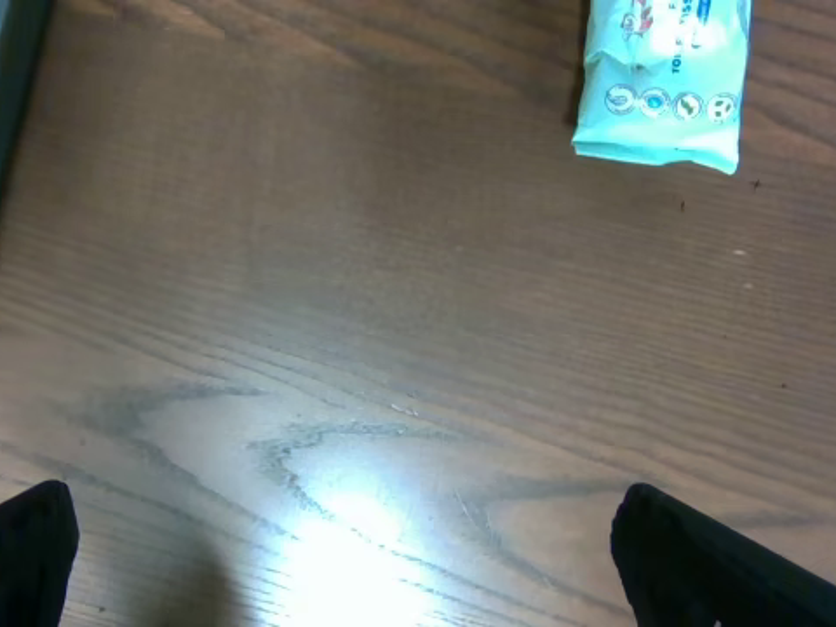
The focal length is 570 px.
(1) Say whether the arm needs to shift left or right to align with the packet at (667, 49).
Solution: right
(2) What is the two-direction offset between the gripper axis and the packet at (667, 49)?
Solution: 151 mm right, then 69 mm up
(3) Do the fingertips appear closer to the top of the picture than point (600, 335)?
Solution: no
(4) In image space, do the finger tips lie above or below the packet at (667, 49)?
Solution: below
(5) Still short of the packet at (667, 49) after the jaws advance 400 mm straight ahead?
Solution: no
